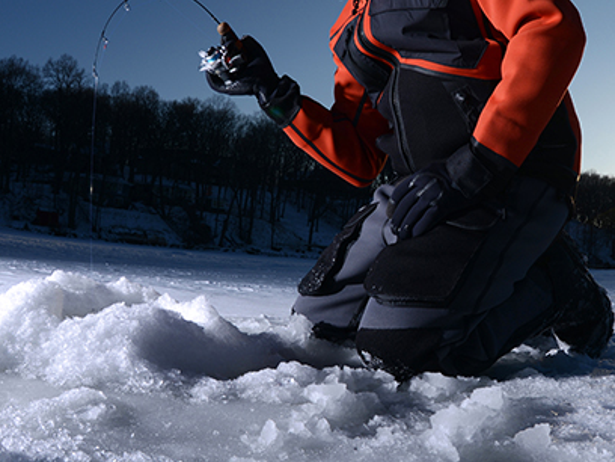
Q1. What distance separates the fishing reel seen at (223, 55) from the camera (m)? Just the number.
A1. 1.541

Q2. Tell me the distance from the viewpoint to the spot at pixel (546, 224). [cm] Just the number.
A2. 126.1

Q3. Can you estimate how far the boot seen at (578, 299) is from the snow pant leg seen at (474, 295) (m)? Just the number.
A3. 0.299

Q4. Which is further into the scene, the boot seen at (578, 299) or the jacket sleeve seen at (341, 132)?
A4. jacket sleeve

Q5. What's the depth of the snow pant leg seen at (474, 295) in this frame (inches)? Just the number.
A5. 46.8

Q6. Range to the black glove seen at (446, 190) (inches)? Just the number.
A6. 47.0

